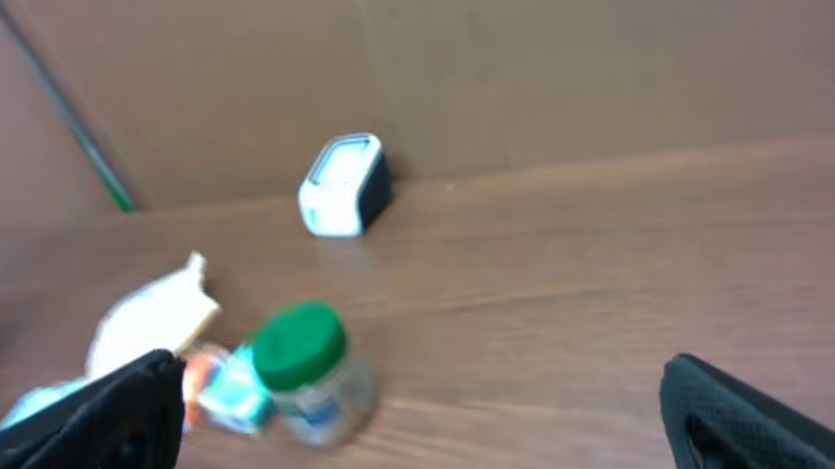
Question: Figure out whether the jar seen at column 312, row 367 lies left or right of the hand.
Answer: Left.

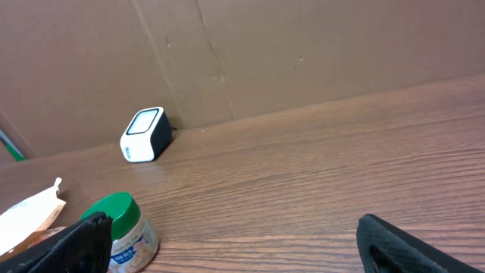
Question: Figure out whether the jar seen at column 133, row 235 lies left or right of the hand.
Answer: Left.

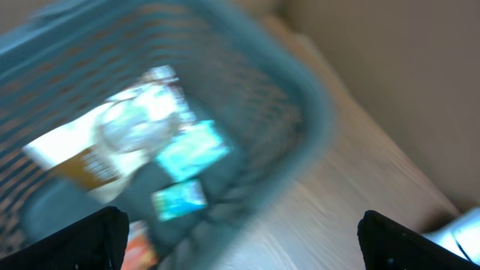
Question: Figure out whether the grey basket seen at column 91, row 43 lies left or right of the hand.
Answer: Left.

